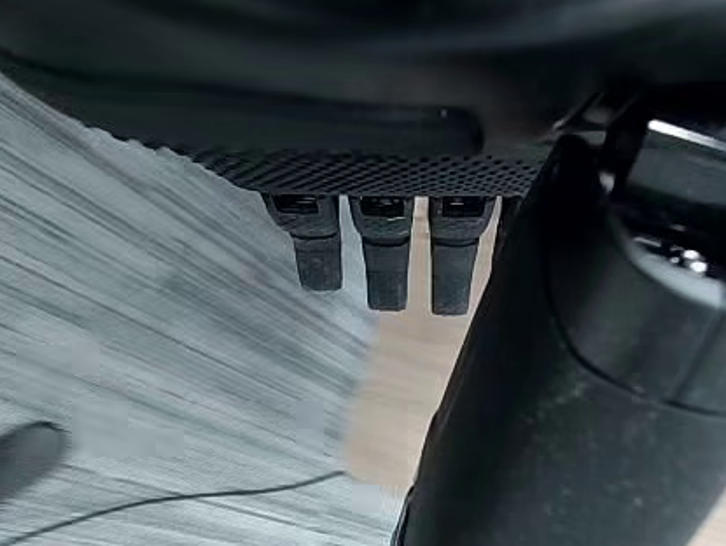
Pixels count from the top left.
[request] Find the depth of the surface at <613, 280>. Measure in centimeters.
[reply] 5.9 cm
[request] Find the depth of the surface at <511, 520>. Measure in centimeters.
[reply] 7.8 cm
[request] Find the depth of the surface at <219, 2>. Measure in centimeters.
[reply] 5.0 cm
[request] Find the depth of the surface at <86, 380>. Measure in centimeters.
[reply] 67.1 cm
[request] Find the depth of the surface at <697, 406>. Measure in centimeters.
[reply] 6.1 cm
[request] Find the depth of the surface at <466, 389>. Measure in centimeters.
[reply] 8.5 cm
[request] depth from camera for the surface at <667, 195>
Measure in centimeters.
[reply] 5.9 cm
[request] Between the surface at <219, 2> and the surface at <86, 380>, how far is it in centimeters?
[reply] 70.8 cm
